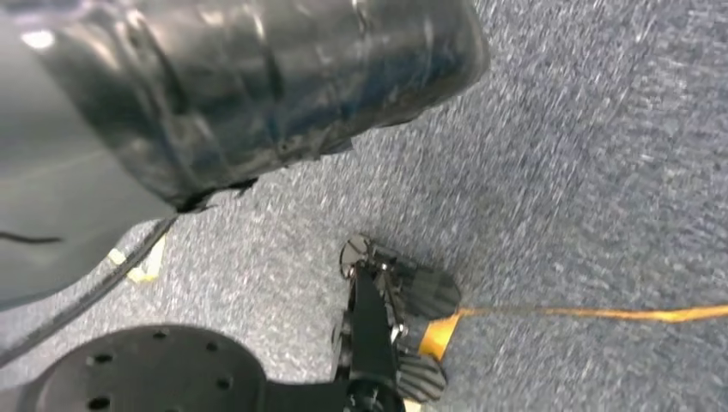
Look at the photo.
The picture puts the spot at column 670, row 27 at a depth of 218 mm.
